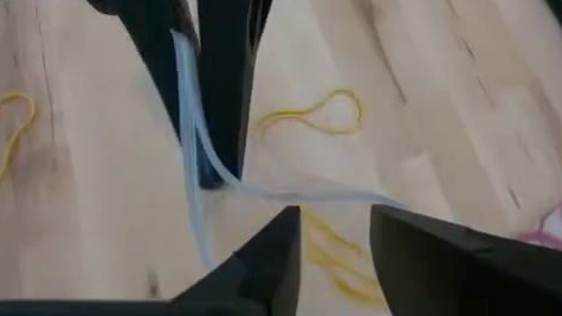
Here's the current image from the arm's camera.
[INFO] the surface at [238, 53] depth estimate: 10 cm
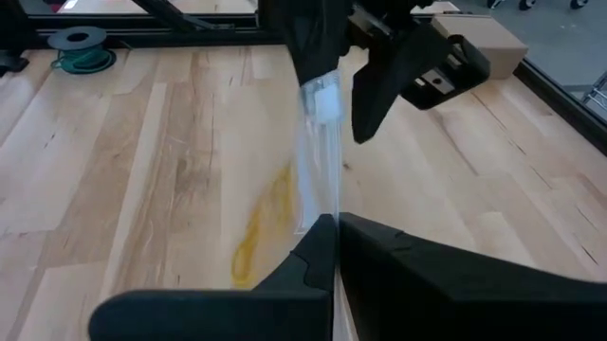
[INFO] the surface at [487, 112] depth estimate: 41 cm
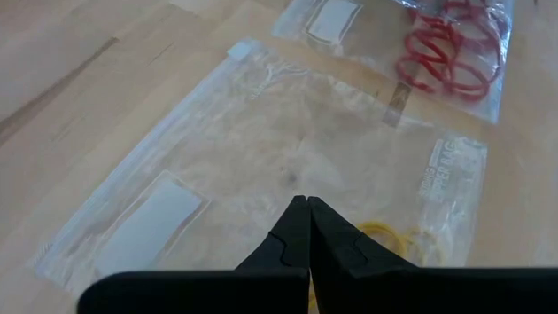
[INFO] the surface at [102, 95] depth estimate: 15 cm
